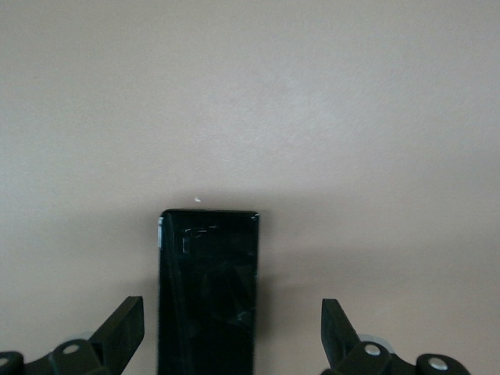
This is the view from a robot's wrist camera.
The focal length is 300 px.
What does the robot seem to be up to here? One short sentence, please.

It seems to be lining up its gripper to pick up a phone.

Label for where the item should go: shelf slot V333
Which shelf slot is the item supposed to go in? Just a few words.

V333

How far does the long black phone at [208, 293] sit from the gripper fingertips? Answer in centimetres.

The gap between the jaw tips and the long black phone at [208, 293] is about 5.6 cm.

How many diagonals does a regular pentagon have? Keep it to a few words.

Five diagonals

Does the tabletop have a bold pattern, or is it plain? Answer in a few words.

Plain, no bold pattern

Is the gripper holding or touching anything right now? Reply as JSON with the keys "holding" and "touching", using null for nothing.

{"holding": null, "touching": null}

